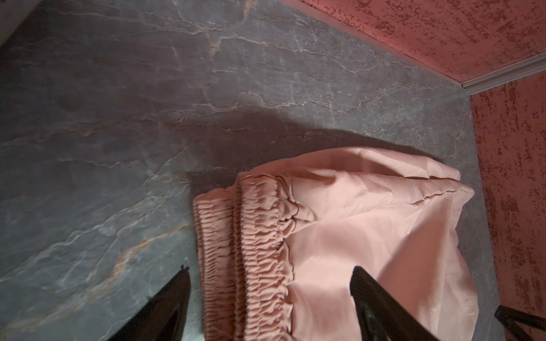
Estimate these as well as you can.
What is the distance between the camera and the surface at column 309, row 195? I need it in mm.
approx. 144 mm

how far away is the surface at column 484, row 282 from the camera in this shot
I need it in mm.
approx. 471 mm

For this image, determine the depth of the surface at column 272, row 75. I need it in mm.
approx. 233 mm

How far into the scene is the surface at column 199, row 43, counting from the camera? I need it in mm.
approx. 194 mm

